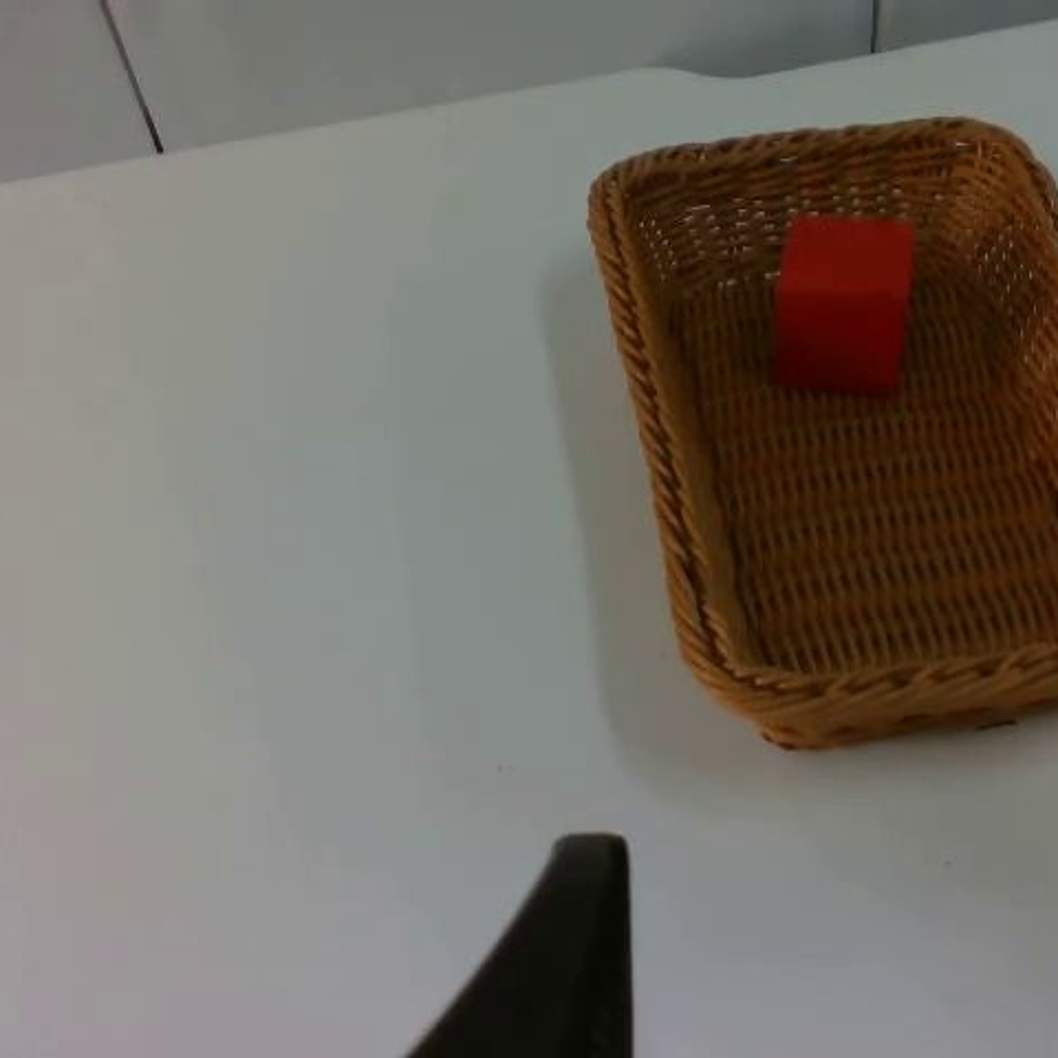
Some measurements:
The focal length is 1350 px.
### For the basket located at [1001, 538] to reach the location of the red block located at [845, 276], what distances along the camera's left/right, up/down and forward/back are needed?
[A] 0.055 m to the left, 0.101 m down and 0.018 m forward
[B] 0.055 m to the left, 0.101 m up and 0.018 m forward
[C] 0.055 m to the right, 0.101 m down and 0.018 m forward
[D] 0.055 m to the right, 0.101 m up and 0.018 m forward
[B] 0.055 m to the left, 0.101 m up and 0.018 m forward

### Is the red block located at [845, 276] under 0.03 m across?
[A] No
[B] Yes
[A] No

